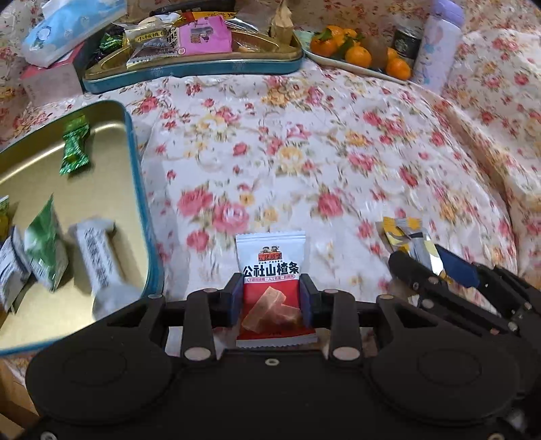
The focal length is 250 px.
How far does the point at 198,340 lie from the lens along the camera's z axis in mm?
65

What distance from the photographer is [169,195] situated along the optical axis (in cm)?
18.9

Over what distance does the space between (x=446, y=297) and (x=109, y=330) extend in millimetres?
156

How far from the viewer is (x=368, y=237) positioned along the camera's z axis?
0.197 metres

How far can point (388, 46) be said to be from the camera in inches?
14.21

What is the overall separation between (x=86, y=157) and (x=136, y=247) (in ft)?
0.352

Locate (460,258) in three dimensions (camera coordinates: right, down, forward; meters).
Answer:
(0.149, 0.030, 0.158)

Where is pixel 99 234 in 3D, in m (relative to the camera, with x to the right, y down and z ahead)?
(-0.120, 0.010, 0.144)

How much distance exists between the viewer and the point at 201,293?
0.096 metres

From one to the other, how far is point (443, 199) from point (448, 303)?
6.63 inches

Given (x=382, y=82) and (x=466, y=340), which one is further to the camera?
(x=382, y=82)

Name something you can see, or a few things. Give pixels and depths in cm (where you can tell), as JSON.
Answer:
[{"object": "green candy", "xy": [74, 146], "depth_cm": 17.6}, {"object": "tissue pack", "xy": [71, 23]}, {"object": "long teal tray", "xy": [203, 67], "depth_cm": 24.7}]

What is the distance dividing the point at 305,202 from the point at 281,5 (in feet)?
1.063

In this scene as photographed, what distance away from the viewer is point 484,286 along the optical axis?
0.453 ft

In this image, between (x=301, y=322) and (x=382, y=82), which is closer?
(x=301, y=322)

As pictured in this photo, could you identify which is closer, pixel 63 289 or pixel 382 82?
pixel 63 289

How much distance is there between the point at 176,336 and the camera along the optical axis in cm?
14.1

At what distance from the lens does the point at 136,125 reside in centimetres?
22.0
